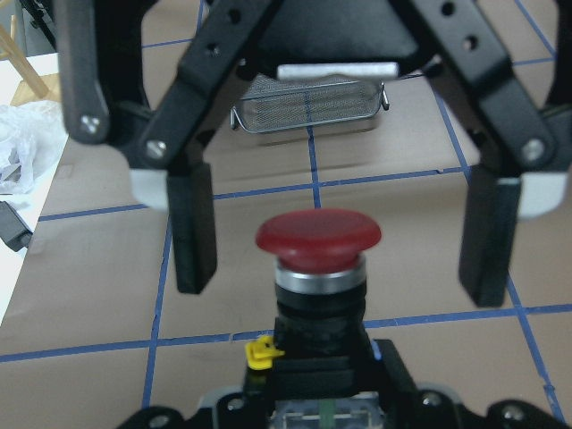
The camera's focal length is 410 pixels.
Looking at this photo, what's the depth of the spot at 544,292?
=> 53.2 centimeters
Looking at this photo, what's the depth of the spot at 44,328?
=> 58.6 centimeters
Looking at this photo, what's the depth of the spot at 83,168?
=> 75.7 centimeters
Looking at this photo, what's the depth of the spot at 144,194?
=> 12.0 centimeters
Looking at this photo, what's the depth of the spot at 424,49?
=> 10.0 centimeters
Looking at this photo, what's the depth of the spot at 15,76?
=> 96.6 centimeters
